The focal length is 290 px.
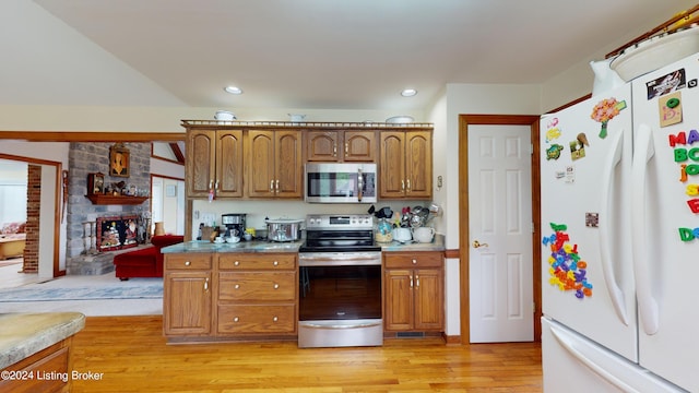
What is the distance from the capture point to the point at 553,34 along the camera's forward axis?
6.28 ft

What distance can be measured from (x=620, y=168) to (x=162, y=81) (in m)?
3.27

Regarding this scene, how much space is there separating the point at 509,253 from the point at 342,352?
177 cm

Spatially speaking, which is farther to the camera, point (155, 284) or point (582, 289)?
point (155, 284)

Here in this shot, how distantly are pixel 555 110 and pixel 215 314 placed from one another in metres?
3.54

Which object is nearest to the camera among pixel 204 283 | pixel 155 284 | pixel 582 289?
pixel 582 289

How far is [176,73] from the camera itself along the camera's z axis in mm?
2494

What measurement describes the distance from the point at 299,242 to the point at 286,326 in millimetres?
782

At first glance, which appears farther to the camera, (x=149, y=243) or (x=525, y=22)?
(x=149, y=243)

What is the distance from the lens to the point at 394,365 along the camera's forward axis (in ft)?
7.64

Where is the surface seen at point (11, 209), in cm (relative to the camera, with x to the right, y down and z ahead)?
(-867, 32, 746)

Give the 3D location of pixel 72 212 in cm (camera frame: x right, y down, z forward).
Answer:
(-509, 29, 534)

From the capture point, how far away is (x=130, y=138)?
324cm

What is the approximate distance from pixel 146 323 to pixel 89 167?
4.32m

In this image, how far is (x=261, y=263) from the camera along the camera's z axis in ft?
8.71

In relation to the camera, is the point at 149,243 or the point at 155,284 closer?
the point at 155,284

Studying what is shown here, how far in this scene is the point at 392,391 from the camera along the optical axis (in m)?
2.01

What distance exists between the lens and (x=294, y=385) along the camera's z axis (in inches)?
81.5

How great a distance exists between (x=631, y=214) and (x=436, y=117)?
7.38 ft

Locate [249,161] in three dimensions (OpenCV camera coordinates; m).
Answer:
(-1.05, -0.37, 3.06)

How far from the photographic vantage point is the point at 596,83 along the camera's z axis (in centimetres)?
135

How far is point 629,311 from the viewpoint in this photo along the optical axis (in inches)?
40.7

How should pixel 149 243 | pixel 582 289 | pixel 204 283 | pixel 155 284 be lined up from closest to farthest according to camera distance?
pixel 582 289 < pixel 204 283 < pixel 155 284 < pixel 149 243
